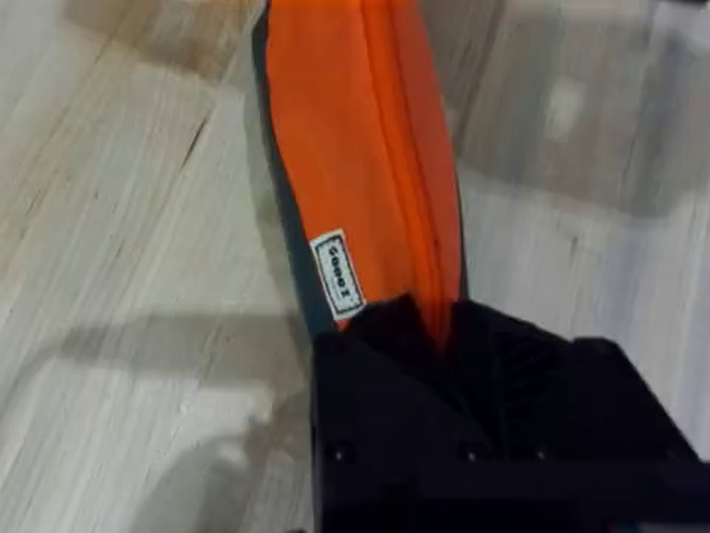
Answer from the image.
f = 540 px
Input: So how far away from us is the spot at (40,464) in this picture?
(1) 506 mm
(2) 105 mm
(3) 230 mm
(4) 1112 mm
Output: 3
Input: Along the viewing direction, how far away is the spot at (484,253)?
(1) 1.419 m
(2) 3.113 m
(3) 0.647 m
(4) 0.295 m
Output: 4
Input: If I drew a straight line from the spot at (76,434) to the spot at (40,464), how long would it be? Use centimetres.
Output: 1.9 cm
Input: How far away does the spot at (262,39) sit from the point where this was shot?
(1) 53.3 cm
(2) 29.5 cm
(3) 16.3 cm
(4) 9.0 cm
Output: 2
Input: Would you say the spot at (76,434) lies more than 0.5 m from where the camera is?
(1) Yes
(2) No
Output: 2
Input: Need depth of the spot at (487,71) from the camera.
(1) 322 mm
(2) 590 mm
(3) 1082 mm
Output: 1
